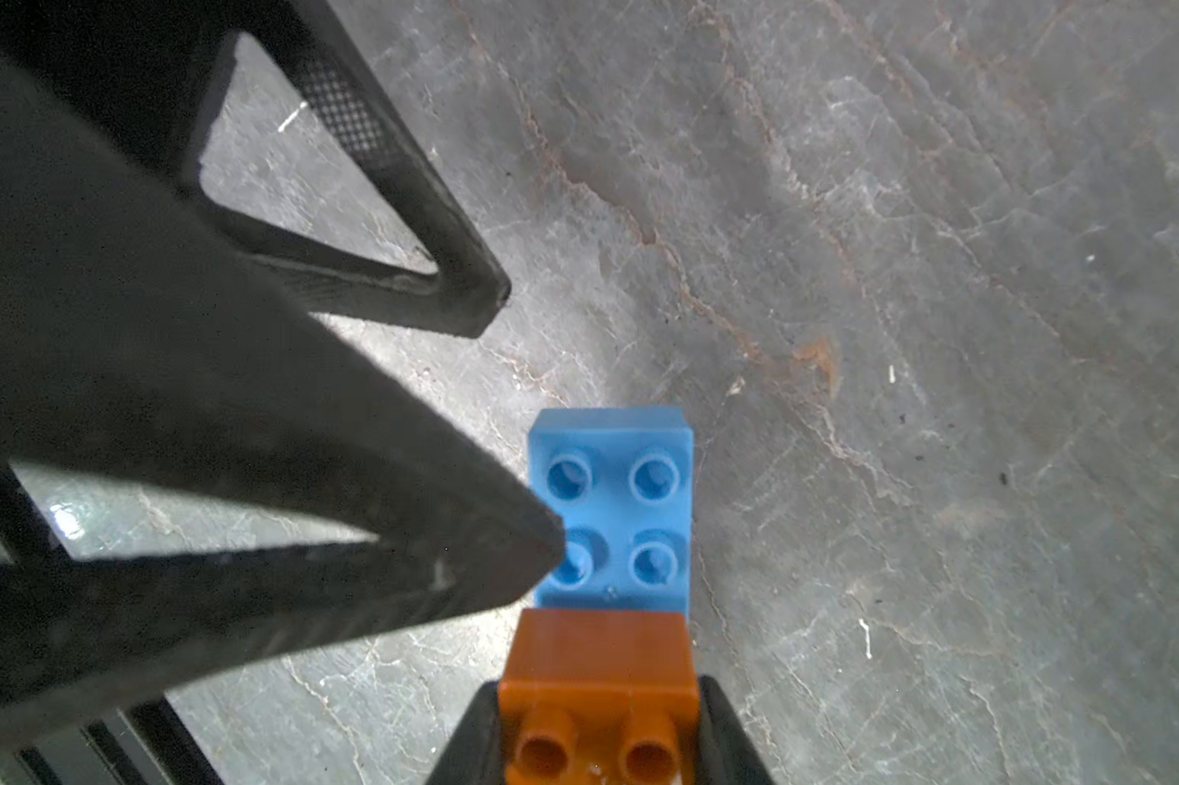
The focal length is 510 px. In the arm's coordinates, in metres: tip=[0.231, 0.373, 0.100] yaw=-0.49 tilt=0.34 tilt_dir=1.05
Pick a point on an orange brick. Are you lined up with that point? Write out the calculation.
Orange brick: at (598, 671)
Where the gripper would land: (598, 705)
Error right in the picture ~ -0.001 m
Error up in the picture ~ 0.012 m
Picture right, in the arm's axes = (cos(yaw), sin(yaw)) = (cos(-0.49), sin(-0.49)) = (0.882, -0.471)
Picture up, in the arm's axes = (-sin(yaw), cos(yaw)) = (0.471, 0.882)
Move = error right * picture right + error up * picture up = -0.001 * (0.882, -0.471) + 0.012 * (0.471, 0.882) = (0.005, 0.011) m
Target = tip + move = (0.231, 0.373) + (0.005, 0.011) = (0.236, 0.384) m
Length of the move = sqrt(0.005**2 + 0.011**2) = 0.012 m
Lined up (within 0.02 m)? 0.012 < 0.02, so yes
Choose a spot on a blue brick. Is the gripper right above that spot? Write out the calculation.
Blue brick: at (610, 497)
Where the gripper would land: (598, 705)
Error right in the picture ~ 0.002 m
Error up in the picture ~ 0.034 m
Picture right, in the arm's axes = (cos(yaw), sin(yaw)) = (cos(-0.49), sin(-0.49)) = (0.882, -0.471)
Picture up, in the arm's axes = (-sin(yaw), cos(yaw)) = (0.471, 0.882)
Move = error right * picture right + error up * picture up = 0.002 * (0.882, -0.471) + 0.034 * (0.471, 0.882) = (0.018, 0.029) m
Target = tip + move = (0.231, 0.373) + (0.018, 0.029) = (0.249, 0.402) m
Length of the move = sqrt(0.018**2 + 0.029**2) = 0.034 m
Lined up (within 0.02 m)? 0.034 >= 0.02, so no
